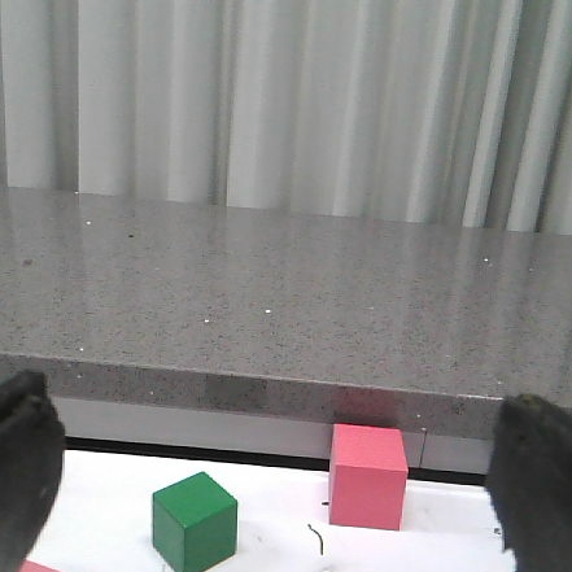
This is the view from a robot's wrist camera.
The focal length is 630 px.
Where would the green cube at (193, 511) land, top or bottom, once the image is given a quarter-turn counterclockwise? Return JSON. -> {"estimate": "bottom"}
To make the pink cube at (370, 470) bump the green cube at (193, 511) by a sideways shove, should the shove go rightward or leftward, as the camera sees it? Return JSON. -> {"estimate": "leftward"}
